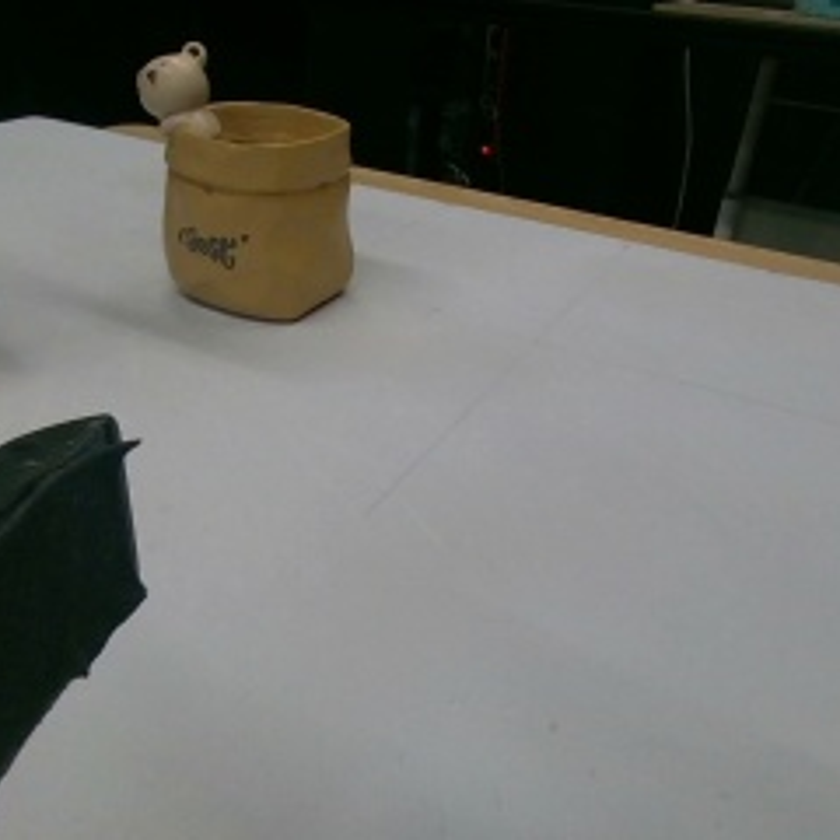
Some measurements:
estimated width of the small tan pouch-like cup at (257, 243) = 7.6 centimeters
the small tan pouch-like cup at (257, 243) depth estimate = 30.9 centimeters
